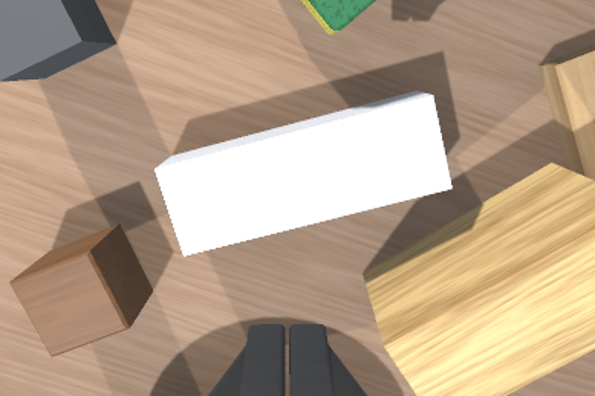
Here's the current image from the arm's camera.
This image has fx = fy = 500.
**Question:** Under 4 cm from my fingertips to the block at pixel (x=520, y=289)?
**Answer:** no

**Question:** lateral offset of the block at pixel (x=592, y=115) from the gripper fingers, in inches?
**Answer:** 4.6 in right

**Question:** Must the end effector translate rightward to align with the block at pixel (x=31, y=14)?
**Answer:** no

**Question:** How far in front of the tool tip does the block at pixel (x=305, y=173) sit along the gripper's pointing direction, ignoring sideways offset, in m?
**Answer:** 0.098 m

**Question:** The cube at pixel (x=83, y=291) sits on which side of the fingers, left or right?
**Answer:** left

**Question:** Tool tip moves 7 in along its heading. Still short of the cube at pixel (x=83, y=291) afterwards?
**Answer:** no

